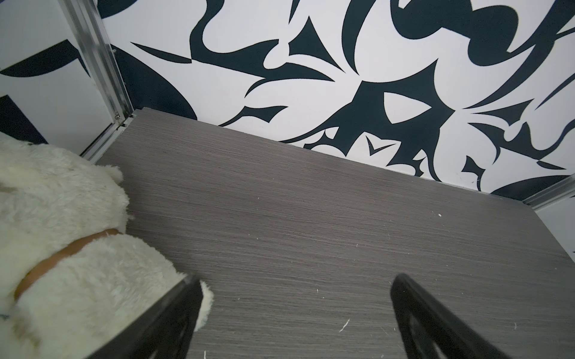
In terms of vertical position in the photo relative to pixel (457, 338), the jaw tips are further up.
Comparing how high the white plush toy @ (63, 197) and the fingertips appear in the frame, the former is higher.
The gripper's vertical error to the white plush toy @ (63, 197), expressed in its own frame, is 2.6 cm down.
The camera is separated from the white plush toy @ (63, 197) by 20.6 cm.
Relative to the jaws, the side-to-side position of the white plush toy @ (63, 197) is 23.5 cm left.
